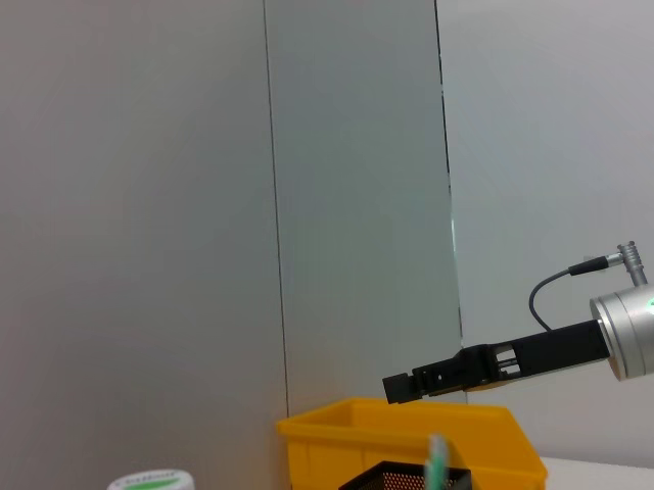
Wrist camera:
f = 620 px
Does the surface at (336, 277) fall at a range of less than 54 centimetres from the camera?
No

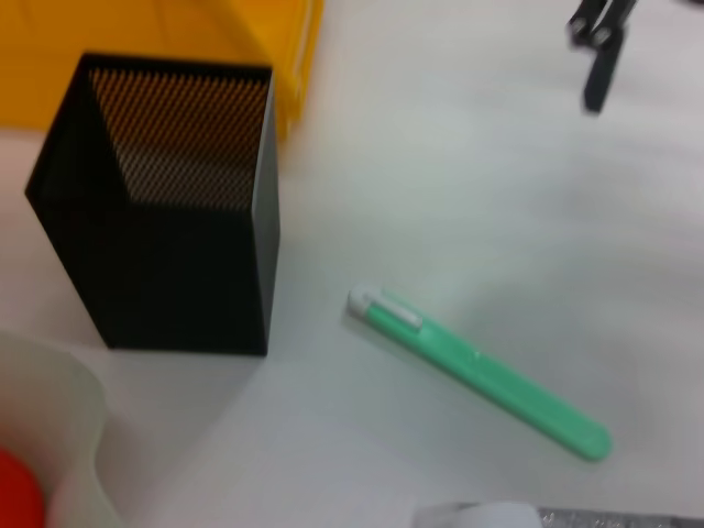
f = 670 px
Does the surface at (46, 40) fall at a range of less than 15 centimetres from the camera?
No

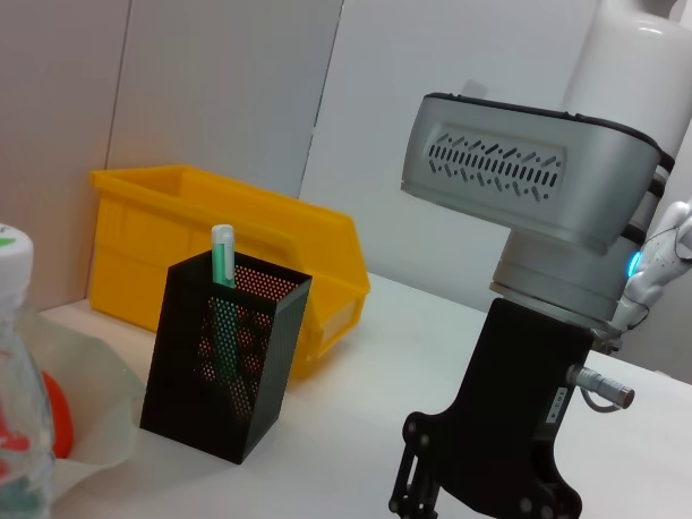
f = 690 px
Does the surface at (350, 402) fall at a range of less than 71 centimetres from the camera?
Yes

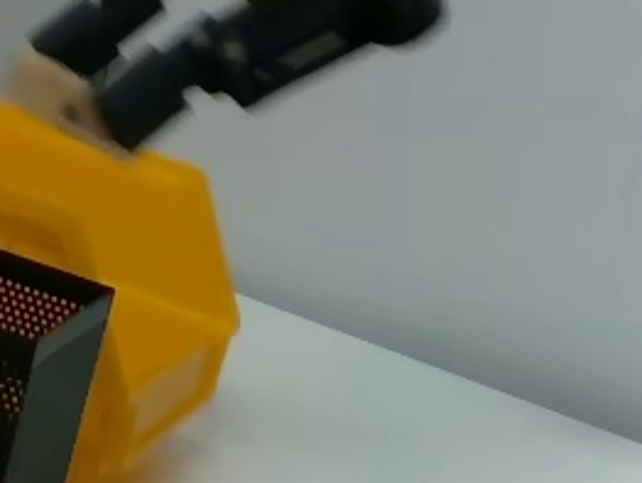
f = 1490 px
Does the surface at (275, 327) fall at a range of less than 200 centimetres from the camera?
Yes

